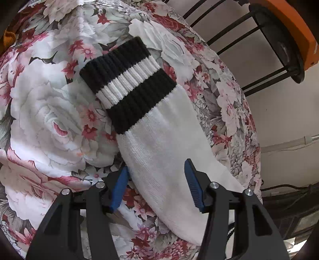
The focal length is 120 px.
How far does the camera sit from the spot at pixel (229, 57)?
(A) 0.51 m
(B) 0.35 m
A
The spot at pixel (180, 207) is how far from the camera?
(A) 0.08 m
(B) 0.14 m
B
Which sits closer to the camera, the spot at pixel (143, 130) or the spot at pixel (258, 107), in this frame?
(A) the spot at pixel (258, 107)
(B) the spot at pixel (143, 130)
B
